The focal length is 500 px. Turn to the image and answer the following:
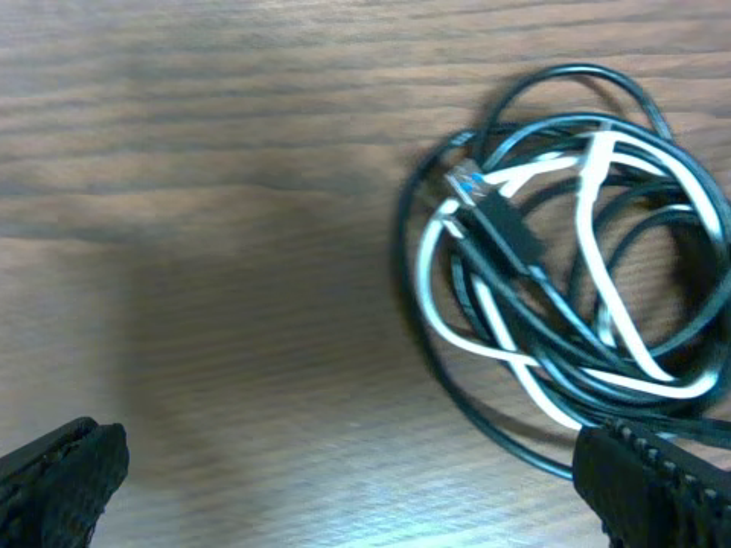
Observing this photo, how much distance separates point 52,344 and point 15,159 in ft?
0.24

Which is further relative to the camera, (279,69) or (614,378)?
(279,69)

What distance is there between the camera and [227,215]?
0.19 metres

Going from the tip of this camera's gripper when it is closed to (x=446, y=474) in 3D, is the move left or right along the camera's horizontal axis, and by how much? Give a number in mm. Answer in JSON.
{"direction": "right", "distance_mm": 31}

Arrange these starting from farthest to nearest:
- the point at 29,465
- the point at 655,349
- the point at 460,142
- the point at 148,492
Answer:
1. the point at 460,142
2. the point at 655,349
3. the point at 148,492
4. the point at 29,465

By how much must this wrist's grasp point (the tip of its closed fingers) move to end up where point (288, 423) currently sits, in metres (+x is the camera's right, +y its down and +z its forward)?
(-0.023, 0.018, 0.075)

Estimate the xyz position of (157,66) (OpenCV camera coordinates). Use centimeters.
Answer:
(-8.4, -8.4, 19.8)

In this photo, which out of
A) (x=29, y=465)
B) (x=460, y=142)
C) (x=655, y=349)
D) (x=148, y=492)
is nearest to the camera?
(x=29, y=465)

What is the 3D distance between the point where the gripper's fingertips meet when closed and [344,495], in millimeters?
82

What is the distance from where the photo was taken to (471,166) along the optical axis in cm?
15.9

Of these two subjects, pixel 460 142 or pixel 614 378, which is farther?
pixel 460 142

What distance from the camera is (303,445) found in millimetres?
169

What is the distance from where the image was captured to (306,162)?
195 millimetres

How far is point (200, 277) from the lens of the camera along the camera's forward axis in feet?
0.59

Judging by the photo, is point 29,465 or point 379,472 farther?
point 379,472

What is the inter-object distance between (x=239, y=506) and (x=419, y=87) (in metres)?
0.17

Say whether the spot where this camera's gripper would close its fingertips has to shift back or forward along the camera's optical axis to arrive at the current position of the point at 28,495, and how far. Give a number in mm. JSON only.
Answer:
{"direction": "back", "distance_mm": 27}

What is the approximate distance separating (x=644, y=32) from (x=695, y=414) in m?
0.17

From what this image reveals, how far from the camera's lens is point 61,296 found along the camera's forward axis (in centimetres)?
17.1

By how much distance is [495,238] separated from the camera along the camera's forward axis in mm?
155

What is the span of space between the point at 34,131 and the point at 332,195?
117mm

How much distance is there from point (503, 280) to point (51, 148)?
0.566 ft

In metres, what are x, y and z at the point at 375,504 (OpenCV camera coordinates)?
(0.003, 0.078, 0.167)

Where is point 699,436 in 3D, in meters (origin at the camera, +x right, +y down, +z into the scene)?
(0.105, 0.051, 0.156)

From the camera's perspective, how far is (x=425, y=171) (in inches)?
7.80

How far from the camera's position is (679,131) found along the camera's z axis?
21.9 centimetres

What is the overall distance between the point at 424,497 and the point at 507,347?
5.9 centimetres
